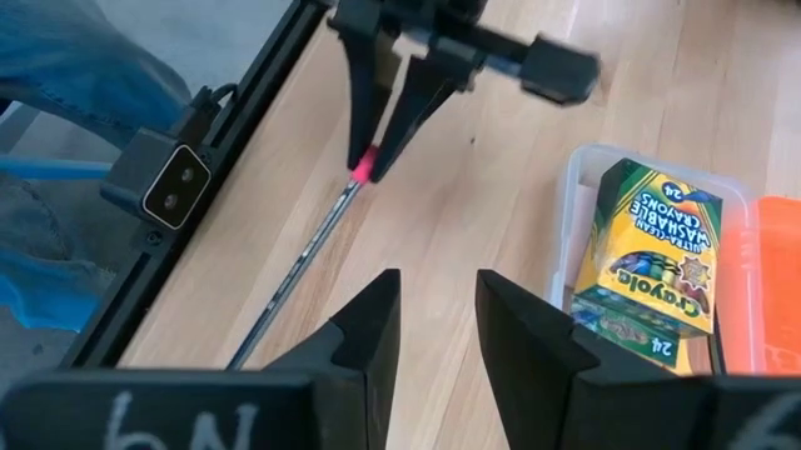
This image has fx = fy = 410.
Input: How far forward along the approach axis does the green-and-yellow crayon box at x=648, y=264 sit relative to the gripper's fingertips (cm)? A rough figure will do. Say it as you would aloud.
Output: twelve centimetres
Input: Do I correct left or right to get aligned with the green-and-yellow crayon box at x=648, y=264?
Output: right
